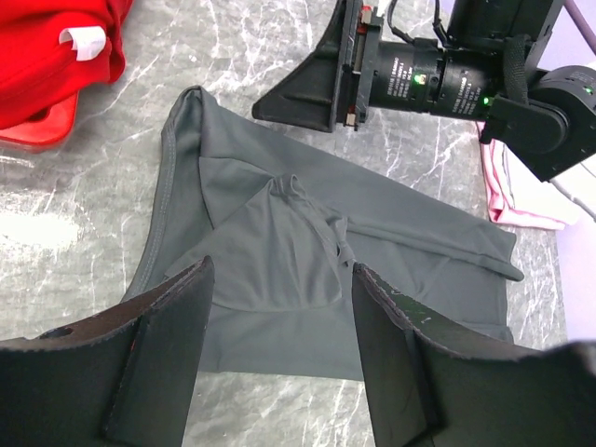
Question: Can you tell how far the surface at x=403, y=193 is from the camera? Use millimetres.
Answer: about 497 millimetres

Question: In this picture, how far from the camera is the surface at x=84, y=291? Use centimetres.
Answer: about 27.6 centimetres

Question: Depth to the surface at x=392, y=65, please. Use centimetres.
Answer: about 29.3 centimetres

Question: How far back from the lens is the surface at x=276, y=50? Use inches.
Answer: about 16.3 inches

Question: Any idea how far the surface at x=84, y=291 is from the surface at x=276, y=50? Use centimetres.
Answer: about 31.7 centimetres

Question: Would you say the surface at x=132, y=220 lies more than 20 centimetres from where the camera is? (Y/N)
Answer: Y

